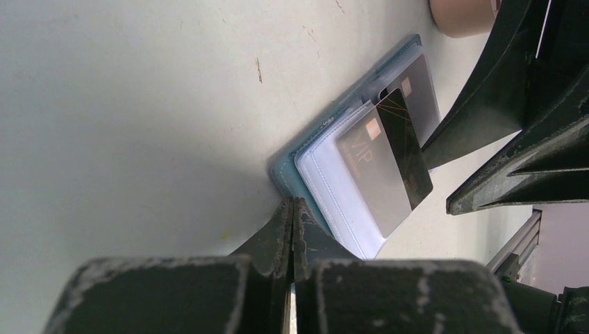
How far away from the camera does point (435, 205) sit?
276 millimetres

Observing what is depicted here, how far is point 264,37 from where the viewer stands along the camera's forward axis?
0.135 metres

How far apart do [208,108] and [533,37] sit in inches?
7.06

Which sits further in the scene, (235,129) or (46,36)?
(235,129)

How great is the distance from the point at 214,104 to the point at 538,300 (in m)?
0.477

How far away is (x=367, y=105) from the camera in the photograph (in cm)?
17.3

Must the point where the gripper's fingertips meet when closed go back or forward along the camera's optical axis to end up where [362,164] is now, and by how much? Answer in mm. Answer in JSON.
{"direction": "forward", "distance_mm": 22}

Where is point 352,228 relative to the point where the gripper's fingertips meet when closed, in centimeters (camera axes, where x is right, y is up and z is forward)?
(3.4, -1.7, 2.3)

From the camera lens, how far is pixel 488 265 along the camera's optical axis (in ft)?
1.379

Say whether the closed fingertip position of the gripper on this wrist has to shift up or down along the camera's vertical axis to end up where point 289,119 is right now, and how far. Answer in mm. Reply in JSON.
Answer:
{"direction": "up", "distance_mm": 42}

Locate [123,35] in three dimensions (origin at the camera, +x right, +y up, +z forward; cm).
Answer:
(-5.7, 4.4, 9.8)

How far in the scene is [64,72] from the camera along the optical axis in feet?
0.293

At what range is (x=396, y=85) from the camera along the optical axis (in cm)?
18.7

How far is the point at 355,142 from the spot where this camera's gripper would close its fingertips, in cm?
5.0

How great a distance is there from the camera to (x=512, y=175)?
159 mm

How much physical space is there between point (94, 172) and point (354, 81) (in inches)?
5.57

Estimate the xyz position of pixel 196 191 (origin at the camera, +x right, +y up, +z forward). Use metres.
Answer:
(-0.040, -0.009, 0.121)

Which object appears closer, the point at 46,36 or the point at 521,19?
the point at 46,36

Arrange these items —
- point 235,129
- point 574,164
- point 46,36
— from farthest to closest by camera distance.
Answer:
point 574,164, point 235,129, point 46,36

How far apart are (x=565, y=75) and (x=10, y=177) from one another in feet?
0.810

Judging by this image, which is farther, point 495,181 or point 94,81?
point 495,181

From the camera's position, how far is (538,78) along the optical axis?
0.581 feet

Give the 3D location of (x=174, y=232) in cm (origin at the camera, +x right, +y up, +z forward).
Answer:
(-4.8, -2.5, 11.7)

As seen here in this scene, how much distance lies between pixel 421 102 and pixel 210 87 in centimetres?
14.9

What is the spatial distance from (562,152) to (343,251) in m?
0.145

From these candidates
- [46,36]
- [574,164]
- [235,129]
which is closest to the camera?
[46,36]

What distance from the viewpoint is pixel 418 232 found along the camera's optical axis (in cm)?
25.8
